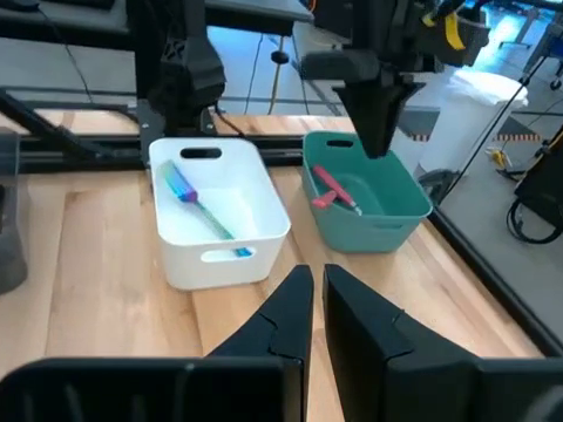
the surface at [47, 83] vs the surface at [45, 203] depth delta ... 74.8 inches
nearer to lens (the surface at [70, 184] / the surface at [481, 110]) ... the surface at [70, 184]
